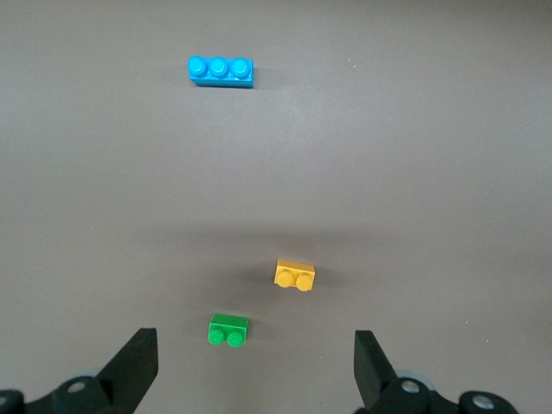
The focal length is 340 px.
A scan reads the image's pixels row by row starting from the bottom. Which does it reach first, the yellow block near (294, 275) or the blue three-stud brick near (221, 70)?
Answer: The yellow block
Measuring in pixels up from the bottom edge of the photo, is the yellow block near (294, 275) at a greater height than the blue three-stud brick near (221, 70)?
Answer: No
